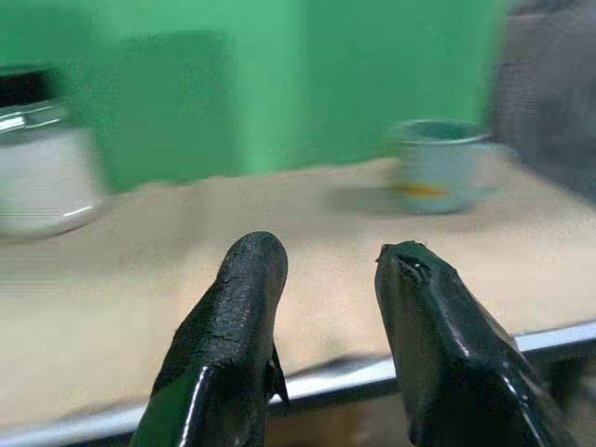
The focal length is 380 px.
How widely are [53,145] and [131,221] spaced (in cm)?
10.7

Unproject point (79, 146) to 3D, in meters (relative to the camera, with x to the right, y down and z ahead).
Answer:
(-0.240, -0.085, 0.411)

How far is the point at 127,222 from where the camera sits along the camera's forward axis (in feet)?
1.39

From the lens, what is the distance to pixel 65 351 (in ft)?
0.85

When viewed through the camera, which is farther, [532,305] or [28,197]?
[28,197]

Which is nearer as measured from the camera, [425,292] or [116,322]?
[425,292]

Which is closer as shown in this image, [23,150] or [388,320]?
[388,320]

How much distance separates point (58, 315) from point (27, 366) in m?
0.05

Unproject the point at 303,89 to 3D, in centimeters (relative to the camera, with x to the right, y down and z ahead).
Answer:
(0.4, -17.0, 47.7)

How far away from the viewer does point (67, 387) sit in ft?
0.77

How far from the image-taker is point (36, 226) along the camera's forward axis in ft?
1.31

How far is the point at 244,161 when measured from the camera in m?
0.51

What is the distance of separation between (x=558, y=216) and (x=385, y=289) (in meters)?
0.38

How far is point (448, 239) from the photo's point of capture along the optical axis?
1.162 ft

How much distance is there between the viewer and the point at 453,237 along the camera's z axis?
357mm

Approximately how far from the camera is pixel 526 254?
12.90 inches

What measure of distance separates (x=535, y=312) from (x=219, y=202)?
0.33m

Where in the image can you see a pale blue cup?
[446, 165]

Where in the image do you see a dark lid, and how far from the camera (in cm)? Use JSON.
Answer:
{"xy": [22, 89], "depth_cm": 35.4}
